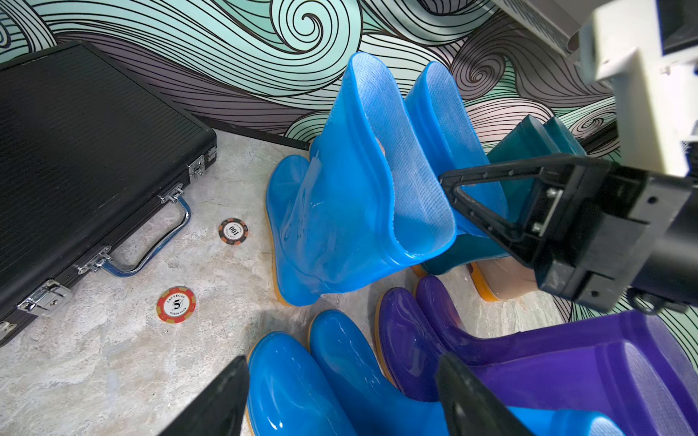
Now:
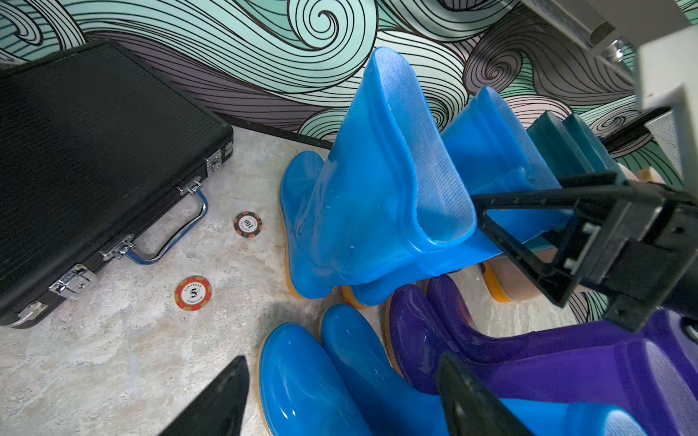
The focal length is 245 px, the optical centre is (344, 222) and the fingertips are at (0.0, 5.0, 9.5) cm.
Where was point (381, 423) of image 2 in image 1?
[371, 432]
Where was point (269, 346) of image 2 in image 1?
[257, 356]
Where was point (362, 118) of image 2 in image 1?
[340, 125]
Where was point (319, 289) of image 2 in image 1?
[306, 297]
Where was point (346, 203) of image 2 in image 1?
[328, 211]
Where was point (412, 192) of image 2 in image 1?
[389, 203]
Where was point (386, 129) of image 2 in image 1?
[363, 137]
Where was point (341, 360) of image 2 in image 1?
[330, 368]
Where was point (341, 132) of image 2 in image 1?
[325, 140]
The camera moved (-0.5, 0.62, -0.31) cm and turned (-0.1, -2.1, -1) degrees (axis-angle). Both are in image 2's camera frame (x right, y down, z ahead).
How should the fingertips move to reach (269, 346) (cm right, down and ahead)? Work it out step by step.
In image 1: (257, 356)
Lens distortion: small
Without the rotation = (257, 356) rotated by (0.1, 2.1, 1) degrees = (265, 352)
Shift in y = 352 - 346 = 6 px, too small to triangulate
Depth by eye ≈ 28.4 cm
Right of the camera ≈ -8.6 cm
Down from the camera ≈ 13.4 cm
From the fingertips = (right, down, depth) - fingertips = (-8.6, 13.4, 28.4) - (0.0, 5.0, 9.5) = (-8.6, 8.4, 18.9) cm
If I closed now, would that point be between the fingertips? no
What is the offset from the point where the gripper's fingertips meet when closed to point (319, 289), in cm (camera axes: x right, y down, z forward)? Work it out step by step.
In image 1: (306, 297)
Lens distortion: small
Without the rotation = (306, 297) rotated by (0.1, 2.1, 1) degrees = (314, 296)
Shift in y = 296 - 289 = 7 px, too small to triangulate
Depth by eye ≈ 30.7 cm
Right of the camera ≈ -3.1 cm
Down from the camera ≈ 7.8 cm
From the fingertips = (right, down, depth) - fingertips = (-3.1, 7.8, 30.7) - (0.0, 5.0, 9.5) = (-3.1, 2.8, 21.2) cm
If I closed now, would that point be between the fingertips? no
